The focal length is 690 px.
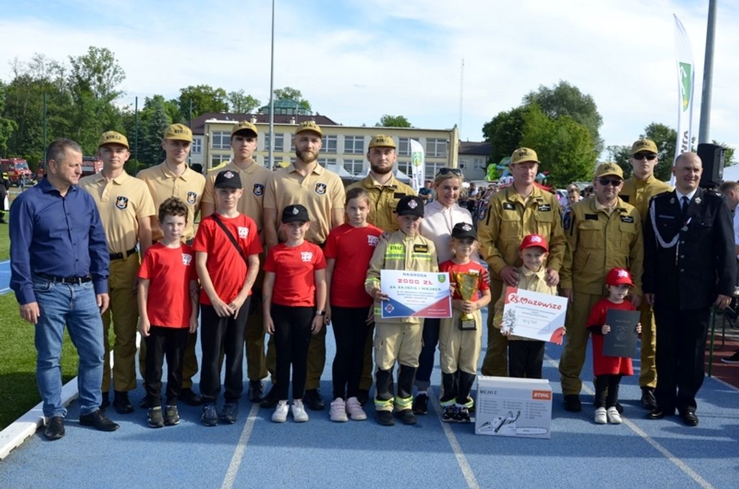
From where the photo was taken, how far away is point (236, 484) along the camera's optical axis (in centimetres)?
458

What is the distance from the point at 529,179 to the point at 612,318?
1.41 m

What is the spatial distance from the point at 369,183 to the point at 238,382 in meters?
2.11

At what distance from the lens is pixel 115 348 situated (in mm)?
5930

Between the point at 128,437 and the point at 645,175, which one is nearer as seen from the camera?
the point at 128,437

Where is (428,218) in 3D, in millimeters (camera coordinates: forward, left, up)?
(6188, -529, 231)

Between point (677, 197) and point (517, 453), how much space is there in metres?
2.67

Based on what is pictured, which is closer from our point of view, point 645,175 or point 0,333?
point 645,175

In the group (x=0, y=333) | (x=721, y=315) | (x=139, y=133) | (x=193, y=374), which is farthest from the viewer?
(x=139, y=133)

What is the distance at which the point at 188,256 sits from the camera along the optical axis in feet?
18.8

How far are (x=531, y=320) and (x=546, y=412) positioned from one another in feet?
2.52

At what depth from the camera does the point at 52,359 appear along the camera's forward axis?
519cm

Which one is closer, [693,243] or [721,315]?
[693,243]

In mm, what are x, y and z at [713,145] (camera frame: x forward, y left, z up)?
(8125, -4024, 1161)

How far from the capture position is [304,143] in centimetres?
613

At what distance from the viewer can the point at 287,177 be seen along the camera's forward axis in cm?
619

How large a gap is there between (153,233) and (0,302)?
19.7 feet

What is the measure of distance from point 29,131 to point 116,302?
65.4 metres

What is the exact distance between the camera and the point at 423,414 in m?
6.21

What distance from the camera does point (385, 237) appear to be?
19.4ft

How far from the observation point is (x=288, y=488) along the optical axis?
454 cm

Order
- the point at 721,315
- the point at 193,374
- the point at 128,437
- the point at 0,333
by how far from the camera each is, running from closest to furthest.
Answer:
the point at 128,437 < the point at 193,374 < the point at 0,333 < the point at 721,315

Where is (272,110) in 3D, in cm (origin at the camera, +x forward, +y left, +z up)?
(2942, 411, 569)
